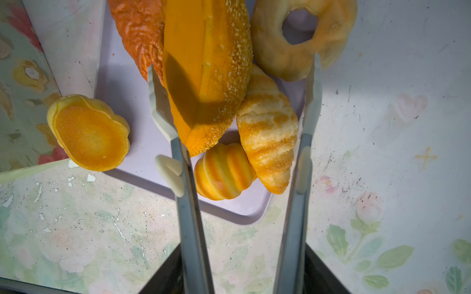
Along the gripper's pointing direction, the croissant seen at (x=267, y=137) lies ahead of the fingertips by 3.7 in.
Along the gripper's pointing direction, the doughnut seen at (x=270, y=55) lies ahead of the fingertips by 5.5 in.
The off-center distance of the doughnut seen at (x=270, y=55) from the gripper centerline is 1.4 in right.
With the gripper as reference, the croissant seen at (x=267, y=137) sits to the right.
To bring the jaws onto the croissant seen at (x=267, y=137) vertically in the wrist view, the gripper should travel 1.0 in up.
